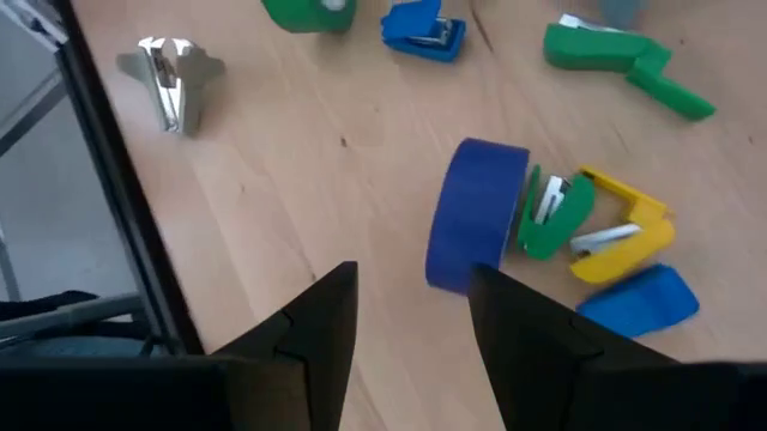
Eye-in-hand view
Which direction and how far sideways to align the fingertips with the green stapler seen at (554, 216)?
0.060 m to the right
In the direction the fingers point, how far is the green stapler seen at (554, 216) ahead of the jaws?
0.053 m
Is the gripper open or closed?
The gripper is open.
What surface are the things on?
They are on a light wooden tabletop.
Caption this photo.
Robot gripper above colorful office supplies
